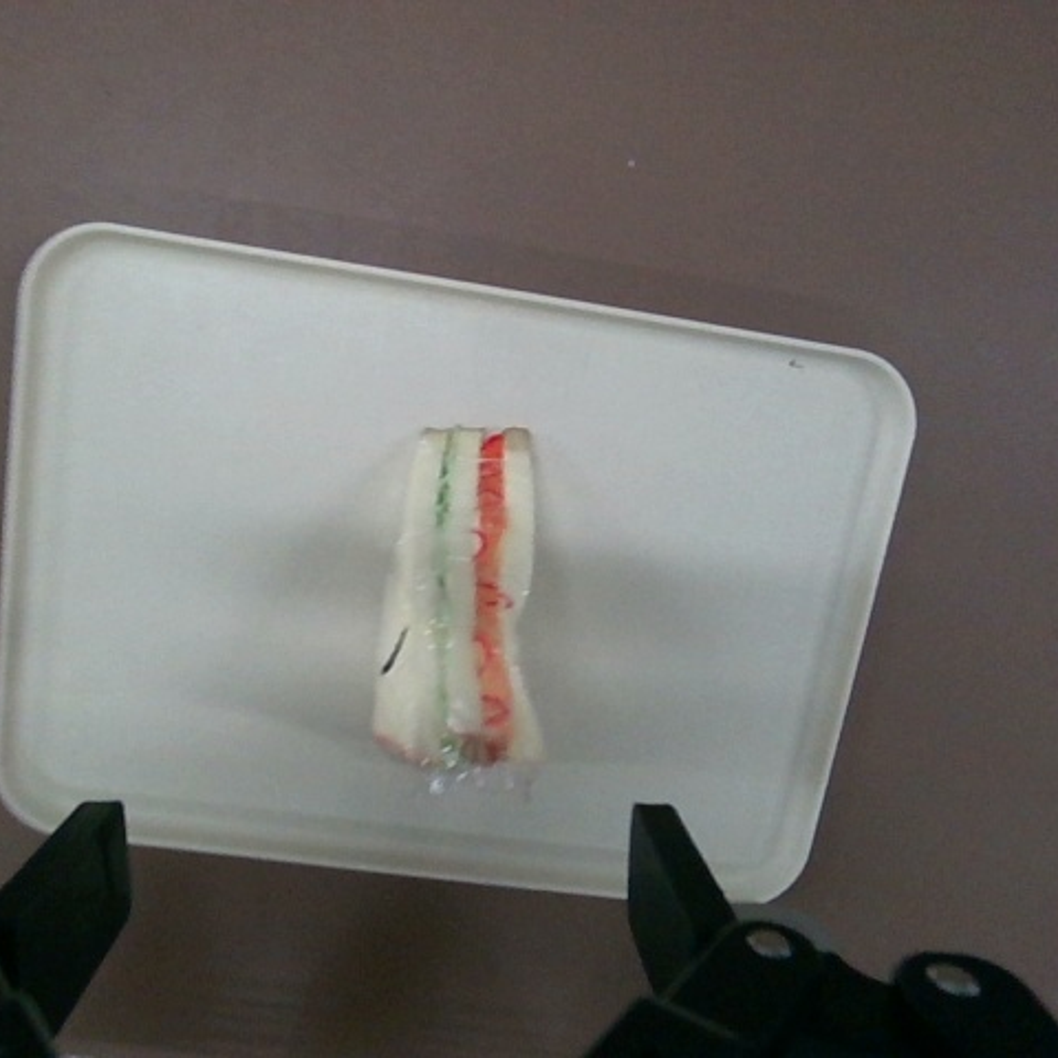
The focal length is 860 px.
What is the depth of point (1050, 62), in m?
0.353
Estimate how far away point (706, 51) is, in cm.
34.5
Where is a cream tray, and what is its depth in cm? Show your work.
Position in the image: (179, 441)
Endpoints: (6, 516), (858, 658)
Span in pixels = √((858 - 6)² + (658 - 516)²) = 864 px
True span ≈ 38.6 cm
Distance from the camera = focal length × true span / span in pixels = 860 × 38.6 / 864 = 38.4 cm
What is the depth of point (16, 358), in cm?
34.9
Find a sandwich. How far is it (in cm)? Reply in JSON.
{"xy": [463, 618], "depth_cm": 30.7}
